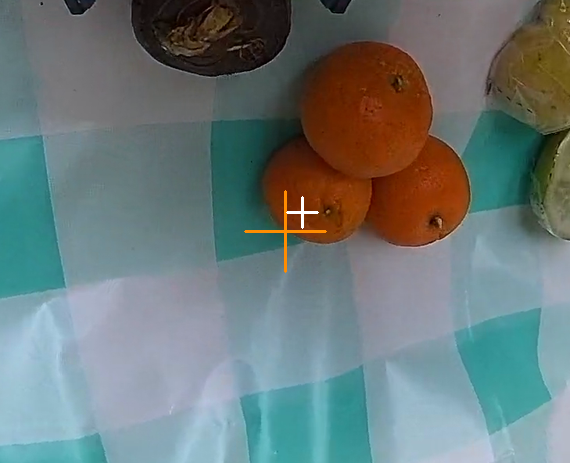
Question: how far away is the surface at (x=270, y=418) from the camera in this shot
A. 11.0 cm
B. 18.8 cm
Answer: B

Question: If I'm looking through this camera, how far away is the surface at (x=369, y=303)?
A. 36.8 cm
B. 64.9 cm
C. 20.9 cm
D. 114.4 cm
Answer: C

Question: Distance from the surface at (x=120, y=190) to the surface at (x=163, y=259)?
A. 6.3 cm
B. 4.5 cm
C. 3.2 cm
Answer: C

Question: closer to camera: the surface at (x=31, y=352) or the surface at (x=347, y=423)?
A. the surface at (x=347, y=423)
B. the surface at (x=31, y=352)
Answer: B

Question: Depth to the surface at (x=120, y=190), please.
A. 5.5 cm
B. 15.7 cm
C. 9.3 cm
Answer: B

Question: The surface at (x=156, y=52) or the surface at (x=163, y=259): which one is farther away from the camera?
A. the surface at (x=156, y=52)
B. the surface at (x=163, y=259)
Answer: B

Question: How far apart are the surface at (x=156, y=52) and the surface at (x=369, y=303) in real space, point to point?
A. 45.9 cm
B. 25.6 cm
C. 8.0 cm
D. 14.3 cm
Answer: D

